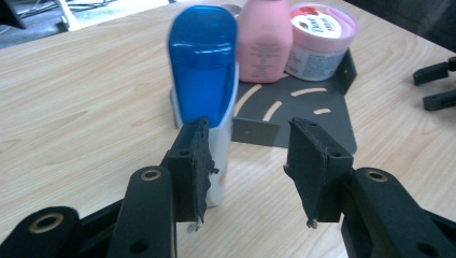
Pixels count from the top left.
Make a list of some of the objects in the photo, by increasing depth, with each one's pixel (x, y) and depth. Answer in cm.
- pink bottle: [265, 27], 26.4 cm
- pink plastic jar: [323, 34], 29.2 cm
- dark gray metal tray: [264, 113], 29.9 cm

